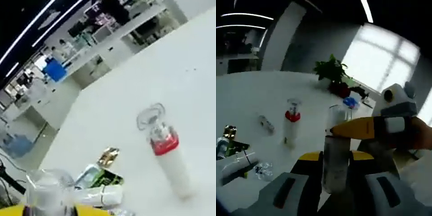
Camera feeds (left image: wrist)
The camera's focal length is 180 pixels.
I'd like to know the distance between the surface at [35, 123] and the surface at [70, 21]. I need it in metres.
That's roughly 3.647 m.
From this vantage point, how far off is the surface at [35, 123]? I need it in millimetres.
It's 3781 mm away.
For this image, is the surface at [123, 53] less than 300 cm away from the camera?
Yep.
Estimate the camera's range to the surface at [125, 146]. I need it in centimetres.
Estimated at 47.3 cm.
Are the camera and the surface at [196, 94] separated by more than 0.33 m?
Yep.
